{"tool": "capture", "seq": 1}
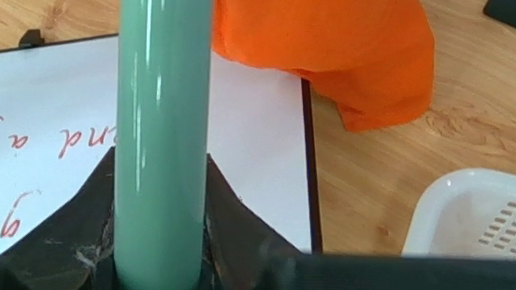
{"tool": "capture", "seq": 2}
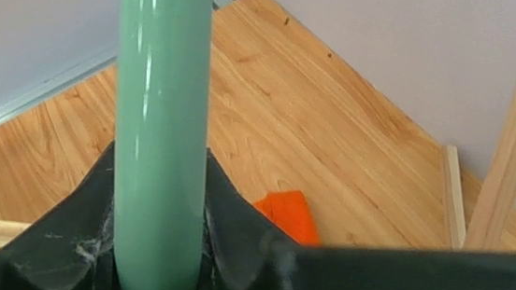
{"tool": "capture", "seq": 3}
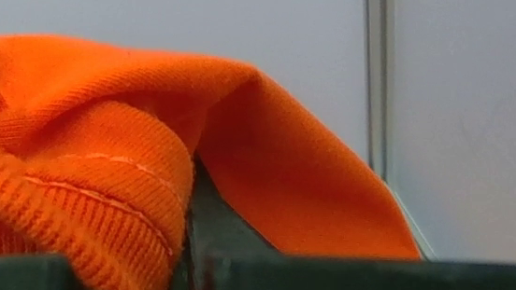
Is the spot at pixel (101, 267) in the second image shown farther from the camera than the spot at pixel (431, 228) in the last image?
No
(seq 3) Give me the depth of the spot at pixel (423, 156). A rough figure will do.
81 centimetres
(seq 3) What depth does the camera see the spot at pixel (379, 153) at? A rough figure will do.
94 centimetres
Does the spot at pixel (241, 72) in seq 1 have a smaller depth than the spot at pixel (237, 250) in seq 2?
No
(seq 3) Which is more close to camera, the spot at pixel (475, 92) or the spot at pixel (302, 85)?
The spot at pixel (475, 92)
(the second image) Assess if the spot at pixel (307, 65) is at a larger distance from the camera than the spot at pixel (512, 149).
Yes
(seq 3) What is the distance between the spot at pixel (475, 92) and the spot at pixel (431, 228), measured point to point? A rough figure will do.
26 centimetres
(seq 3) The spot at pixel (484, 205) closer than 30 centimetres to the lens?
No
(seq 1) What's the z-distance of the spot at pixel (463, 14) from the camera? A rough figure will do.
53 centimetres
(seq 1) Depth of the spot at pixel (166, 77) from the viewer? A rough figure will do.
8 centimetres
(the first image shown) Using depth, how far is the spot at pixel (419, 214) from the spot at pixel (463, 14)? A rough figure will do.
22 centimetres
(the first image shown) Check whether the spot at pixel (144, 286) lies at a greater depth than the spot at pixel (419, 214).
No
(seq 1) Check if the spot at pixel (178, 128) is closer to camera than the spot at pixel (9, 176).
Yes
